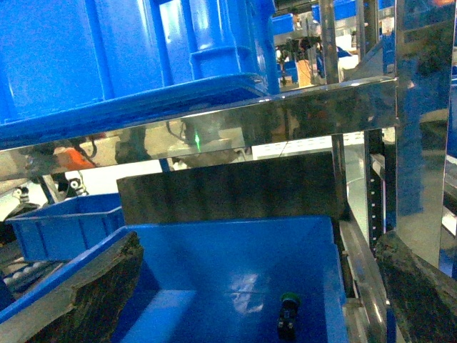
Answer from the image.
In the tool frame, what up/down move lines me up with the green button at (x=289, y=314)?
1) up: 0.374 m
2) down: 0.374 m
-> 2
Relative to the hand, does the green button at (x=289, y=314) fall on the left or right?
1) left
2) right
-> 2
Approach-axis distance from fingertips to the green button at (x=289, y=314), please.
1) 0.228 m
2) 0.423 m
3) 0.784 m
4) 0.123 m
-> 1
